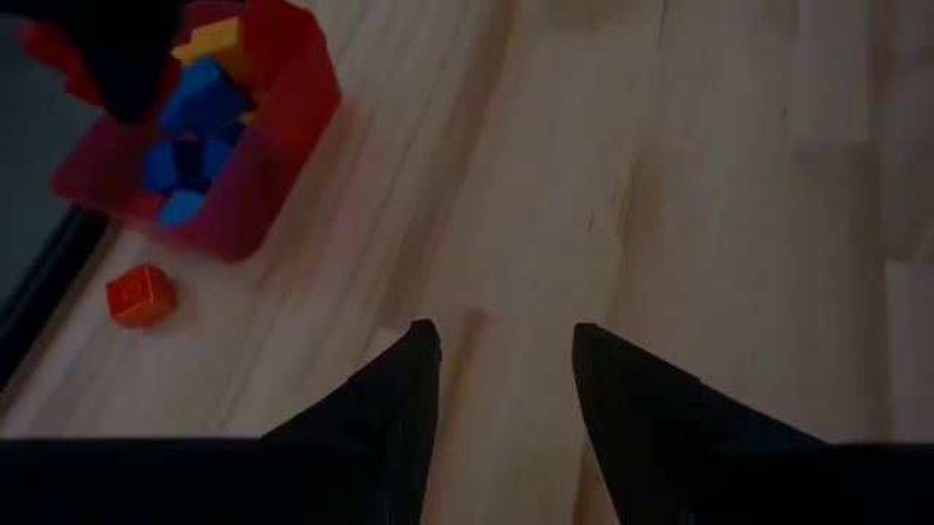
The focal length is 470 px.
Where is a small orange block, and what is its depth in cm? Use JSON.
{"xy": [140, 293], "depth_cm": 31.6}
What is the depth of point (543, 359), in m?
0.270
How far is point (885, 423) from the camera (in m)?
0.228
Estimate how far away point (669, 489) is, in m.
0.067
